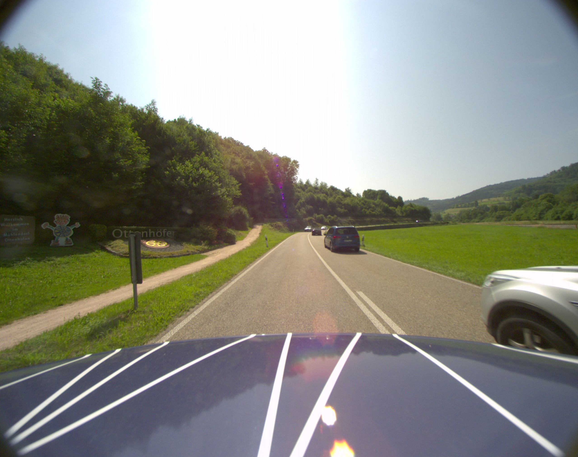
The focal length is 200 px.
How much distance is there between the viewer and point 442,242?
22881mm

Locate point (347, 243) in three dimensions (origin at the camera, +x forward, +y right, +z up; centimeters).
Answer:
(1089, 313, -79)

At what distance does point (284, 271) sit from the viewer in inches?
321

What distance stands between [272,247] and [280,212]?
5868cm

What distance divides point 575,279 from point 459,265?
3.43 m

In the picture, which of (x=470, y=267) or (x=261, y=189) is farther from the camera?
(x=261, y=189)

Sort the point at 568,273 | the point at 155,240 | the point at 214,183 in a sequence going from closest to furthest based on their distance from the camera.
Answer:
the point at 568,273 → the point at 155,240 → the point at 214,183

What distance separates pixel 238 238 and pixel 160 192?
952 cm

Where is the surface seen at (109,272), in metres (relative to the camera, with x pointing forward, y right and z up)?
(8.80, -7.70, -1.88)

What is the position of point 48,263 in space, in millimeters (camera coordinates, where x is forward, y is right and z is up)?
(8918, -10441, -1494)

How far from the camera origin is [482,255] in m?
13.4

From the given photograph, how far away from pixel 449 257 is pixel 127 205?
80.7 feet

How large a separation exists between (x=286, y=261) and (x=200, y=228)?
10812 mm

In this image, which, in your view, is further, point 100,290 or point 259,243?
point 259,243

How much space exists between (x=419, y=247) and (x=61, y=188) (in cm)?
2833

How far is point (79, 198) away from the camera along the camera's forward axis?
52.2 ft

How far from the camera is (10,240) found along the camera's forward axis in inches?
390

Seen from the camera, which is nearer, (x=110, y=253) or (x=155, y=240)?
(x=110, y=253)

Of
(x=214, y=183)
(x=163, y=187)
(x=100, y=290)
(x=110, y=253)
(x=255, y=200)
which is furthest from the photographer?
(x=255, y=200)

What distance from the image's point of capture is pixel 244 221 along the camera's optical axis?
36.2 metres

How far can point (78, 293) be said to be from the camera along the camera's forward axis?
629cm

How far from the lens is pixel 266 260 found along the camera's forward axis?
11.0m

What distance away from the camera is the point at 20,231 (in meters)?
10.2
